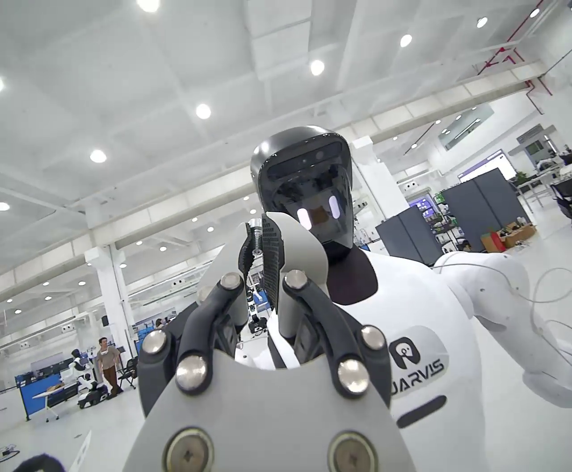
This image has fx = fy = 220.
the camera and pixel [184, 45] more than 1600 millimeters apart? Yes
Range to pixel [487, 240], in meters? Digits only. 3.360
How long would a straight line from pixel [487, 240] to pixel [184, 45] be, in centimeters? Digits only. 565.8
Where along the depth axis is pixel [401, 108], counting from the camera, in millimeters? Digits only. 5302
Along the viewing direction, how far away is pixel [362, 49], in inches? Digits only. 143.6
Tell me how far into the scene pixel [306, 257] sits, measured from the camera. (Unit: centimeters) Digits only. 9.9
